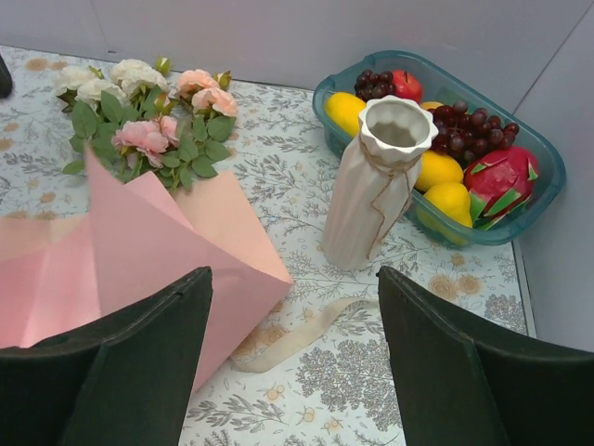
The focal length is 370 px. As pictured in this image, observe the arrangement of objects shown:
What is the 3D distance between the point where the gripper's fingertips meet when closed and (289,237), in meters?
0.381

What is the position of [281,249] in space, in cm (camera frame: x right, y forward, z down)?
(-2.2, 51.9, 3.2)

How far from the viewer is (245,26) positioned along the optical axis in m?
0.627

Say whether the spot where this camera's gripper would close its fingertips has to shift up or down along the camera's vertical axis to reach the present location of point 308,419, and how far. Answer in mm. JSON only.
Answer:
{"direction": "down", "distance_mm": 199}

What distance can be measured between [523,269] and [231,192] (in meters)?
0.457

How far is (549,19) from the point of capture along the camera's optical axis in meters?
0.553

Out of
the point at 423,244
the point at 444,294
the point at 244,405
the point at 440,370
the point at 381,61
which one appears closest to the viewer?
the point at 440,370

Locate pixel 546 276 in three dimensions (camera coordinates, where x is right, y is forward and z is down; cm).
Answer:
(35.9, 52.1, 7.1)

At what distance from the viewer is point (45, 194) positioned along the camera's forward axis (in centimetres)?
53.7

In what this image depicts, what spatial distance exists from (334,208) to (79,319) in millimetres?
342

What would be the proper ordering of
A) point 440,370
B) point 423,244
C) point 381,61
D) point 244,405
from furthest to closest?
point 381,61 > point 423,244 > point 244,405 > point 440,370

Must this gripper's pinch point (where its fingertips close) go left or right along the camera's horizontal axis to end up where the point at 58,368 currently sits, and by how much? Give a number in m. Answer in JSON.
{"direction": "left", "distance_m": 0.035}

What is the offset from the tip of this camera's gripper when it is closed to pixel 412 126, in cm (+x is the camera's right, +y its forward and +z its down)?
(11.1, 19.8, -11.5)

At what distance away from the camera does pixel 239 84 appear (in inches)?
27.25

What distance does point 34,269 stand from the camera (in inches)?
18.76

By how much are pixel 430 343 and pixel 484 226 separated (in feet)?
1.680

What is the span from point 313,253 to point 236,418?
22.9 centimetres

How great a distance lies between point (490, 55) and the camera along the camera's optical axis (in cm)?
61.3

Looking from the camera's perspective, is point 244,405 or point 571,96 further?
point 571,96

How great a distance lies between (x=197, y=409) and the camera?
0.409m

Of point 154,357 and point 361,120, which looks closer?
point 154,357

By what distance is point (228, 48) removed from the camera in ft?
2.186

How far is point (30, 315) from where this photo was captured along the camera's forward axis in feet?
1.461

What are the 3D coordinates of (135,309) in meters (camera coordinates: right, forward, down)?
(-0.043, 0.097, 0.022)

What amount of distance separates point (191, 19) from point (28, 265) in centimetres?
47.0

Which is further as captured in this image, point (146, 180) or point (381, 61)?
point (381, 61)

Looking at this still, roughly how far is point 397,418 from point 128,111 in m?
0.579
